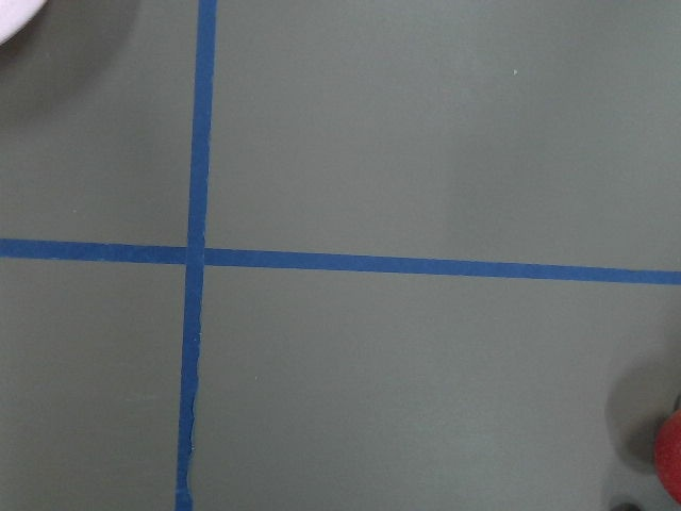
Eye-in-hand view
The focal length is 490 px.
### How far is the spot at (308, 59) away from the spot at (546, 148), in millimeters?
Looks like 174 millimeters.

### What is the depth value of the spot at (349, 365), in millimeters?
Somewhere near 317 millimeters.

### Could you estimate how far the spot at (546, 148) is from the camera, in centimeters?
Close to 34.2 centimeters.

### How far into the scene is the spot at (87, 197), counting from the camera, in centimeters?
About 27.5 centimeters from the camera.

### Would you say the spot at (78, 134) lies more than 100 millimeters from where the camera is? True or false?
True.

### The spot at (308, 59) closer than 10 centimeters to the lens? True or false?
False.

